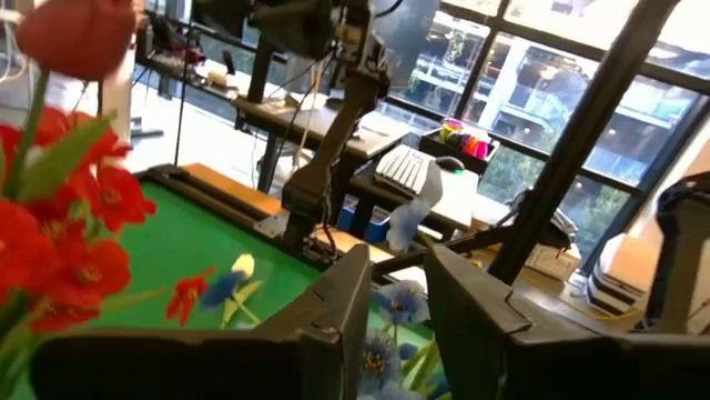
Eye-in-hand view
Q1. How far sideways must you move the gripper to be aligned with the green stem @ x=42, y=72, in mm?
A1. 144 left

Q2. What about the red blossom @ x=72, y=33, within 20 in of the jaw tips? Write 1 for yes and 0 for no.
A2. 1

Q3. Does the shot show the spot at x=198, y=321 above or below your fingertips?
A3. below

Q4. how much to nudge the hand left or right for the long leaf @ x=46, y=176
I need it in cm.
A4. 16 left

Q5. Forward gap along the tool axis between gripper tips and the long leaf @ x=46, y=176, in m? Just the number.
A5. 0.06

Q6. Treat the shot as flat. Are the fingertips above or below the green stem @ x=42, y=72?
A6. below

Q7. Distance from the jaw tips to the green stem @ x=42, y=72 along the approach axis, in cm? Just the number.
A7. 6

